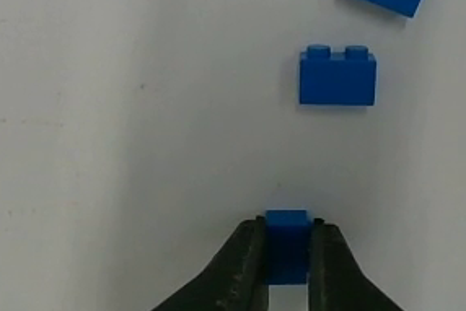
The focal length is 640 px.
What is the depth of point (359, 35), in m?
0.134
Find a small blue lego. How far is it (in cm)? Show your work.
Location: (289, 245)
Edges: (288, 210), (288, 284)
Size in the image = 284 − 210 = 74 px
Physical size ≈ 1.7 cm
Distance from the camera = focal length × physical size ÷ size in the image = 640 × 1.7 ÷ 74 = 14.7 cm
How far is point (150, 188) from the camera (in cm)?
14.5
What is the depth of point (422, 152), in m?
0.144
